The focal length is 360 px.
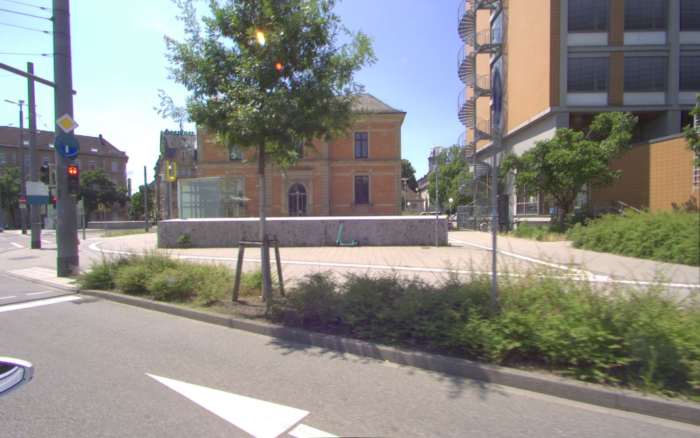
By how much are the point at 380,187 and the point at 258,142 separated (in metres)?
29.1

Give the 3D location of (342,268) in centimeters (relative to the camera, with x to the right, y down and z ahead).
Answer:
(-24, 116, 1020)

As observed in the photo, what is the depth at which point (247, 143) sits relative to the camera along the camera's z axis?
6119mm

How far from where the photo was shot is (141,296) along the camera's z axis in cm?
728

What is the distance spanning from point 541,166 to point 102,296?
69.9 ft

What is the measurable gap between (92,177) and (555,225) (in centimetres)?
8049

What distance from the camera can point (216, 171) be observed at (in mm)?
35209

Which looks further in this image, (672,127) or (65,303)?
(672,127)

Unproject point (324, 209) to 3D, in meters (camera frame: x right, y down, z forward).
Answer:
(-2.45, -1.49, 34.08)

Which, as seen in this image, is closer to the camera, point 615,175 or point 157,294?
point 157,294

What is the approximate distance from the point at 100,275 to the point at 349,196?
2729cm

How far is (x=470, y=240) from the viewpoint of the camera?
20731 millimetres

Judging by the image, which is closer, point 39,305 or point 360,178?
point 39,305

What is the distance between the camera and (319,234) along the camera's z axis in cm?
1687

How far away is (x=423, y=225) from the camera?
52.5 ft

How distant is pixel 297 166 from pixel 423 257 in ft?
21.6

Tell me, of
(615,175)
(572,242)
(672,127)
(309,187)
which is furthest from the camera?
(309,187)

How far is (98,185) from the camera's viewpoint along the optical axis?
70.9 m

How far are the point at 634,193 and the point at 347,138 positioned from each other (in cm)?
2264

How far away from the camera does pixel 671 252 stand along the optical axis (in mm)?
10369

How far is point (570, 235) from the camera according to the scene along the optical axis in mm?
18351

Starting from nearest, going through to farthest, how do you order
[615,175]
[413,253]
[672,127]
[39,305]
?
[39,305]
[413,253]
[615,175]
[672,127]

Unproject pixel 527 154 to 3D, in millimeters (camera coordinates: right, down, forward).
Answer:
(11025, -4280, 22270)
